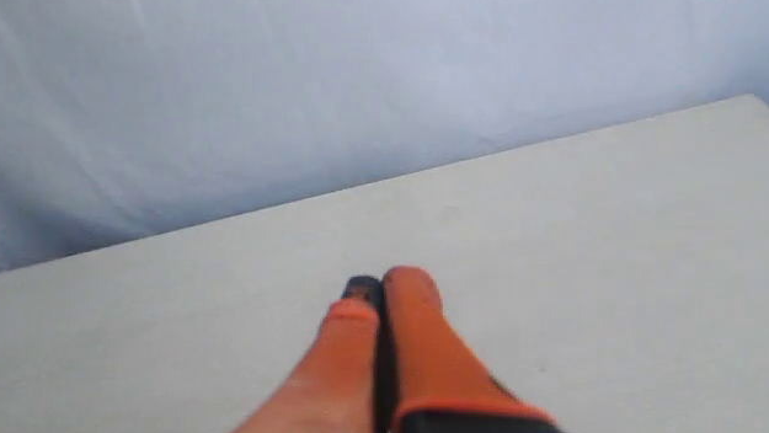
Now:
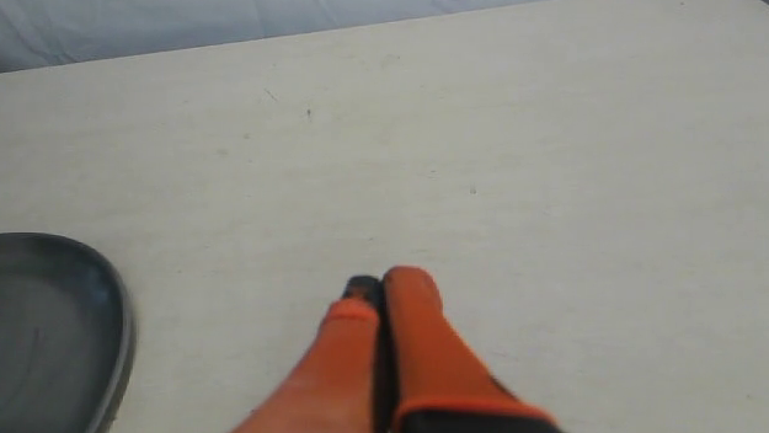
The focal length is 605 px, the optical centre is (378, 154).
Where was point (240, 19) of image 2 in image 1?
[316, 174]
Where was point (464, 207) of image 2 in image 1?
[547, 388]
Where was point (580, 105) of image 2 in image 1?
[636, 262]
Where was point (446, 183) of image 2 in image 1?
[527, 361]
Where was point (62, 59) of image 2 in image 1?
[166, 223]
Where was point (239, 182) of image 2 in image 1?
hidden
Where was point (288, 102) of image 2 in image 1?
[373, 269]
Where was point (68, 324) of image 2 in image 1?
out of view
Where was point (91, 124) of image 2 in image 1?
[208, 302]
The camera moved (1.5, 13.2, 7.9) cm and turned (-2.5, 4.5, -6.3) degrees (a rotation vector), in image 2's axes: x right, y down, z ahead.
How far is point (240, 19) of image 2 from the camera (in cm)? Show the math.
Match in image 1: (316, 174)
Lens distortion: small
Corrected for the turn = (316, 174) rotated by (2.5, -4.5, 6.3) degrees = (267, 138)
Shift in y = 138 - 19 = 119 px
Pixels from centre = 138 - 154 = -16 px
Depth = (focal length * move down - pixels from centre * move ahead) / shift = (605 * 13.2 - (-16) * 7.9) / 119 = (7986 - (-126.4)) / 119 = 8112.4 / 119 = 68.2 cm
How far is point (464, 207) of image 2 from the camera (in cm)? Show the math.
Match in image 1: (547, 388)
Lens distortion: small
Corrected for the turn = (547, 388) rotated by (2.5, -4.5, 6.3) degrees = (470, 368)
Shift in y = 368 - 207 = 161 px
Pixels from centre = 368 - 154 = 214 px
Depth = (focal length * move down - pixels from centre * move ahead) / shift = (605 * 13.2 - 214 * 7.9) / 161 = (7986 - 1690.6) / 161 = 6295.4 / 161 = 39.1 cm
